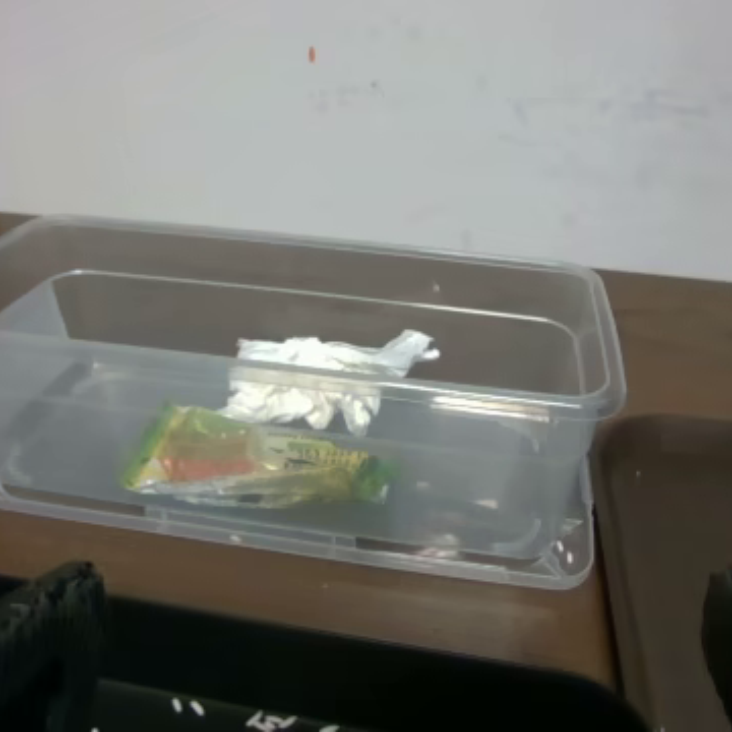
(1) If you want to line up with the snack wrapper at (259, 458), is it a left or a right move?
Solution: Left
(2) am i left of the crumpled tissue at (326, 377)
Write 1 for yes and 0 for no.
Solution: 0
(3) Teleop check — nudging the hand 9 centimetres forward, would it still be short of the crumpled tissue at (326, 377)? Write 1 for yes and 0 for no.
Solution: 1
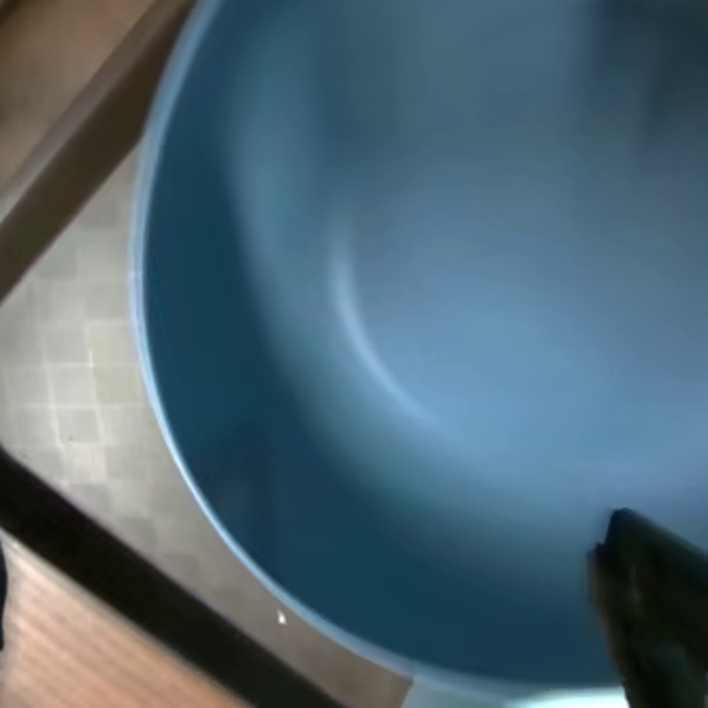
(4) If you want to line up with the dark-blue dish at (551, 261), is it a left or a right move?
Solution: Right
(5) Teleop check — nudging the hand 5 centimetres forward, would it still be short of the dark-blue dish at (551, 261)? Write 1 for yes and 0 for no.
Solution: 1
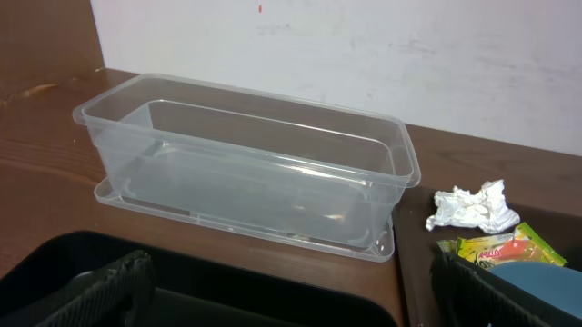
(6) If you want to line up with the tub at (255, 173), is it a left or a right move?
Solution: Left
(7) Teleop check — nudging the hand 40 centimetres forward, would it still be short of the tub at (255, 173)? Write 1 for yes and 0 for no.
Solution: 0
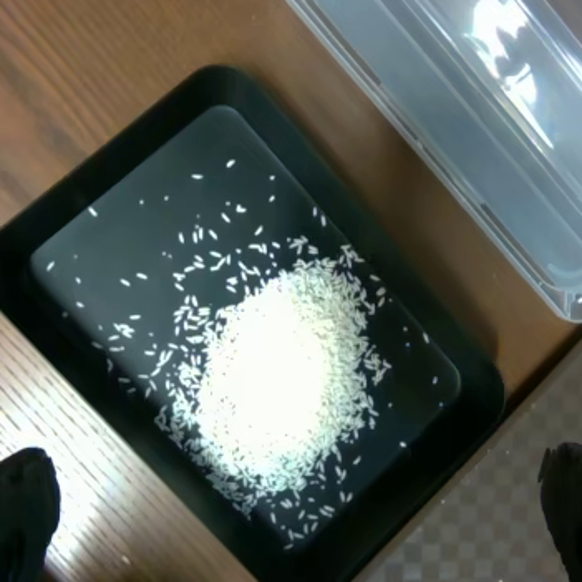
(8) If you want to line up with the black tray at (93, 249), is it a left or a right move?
Solution: Left
(9) Teleop check — nudging the hand 40 centimetres forward, would it still be short of the rice at (284, 367)? Write 1 for yes and 0 for no.
Solution: 0
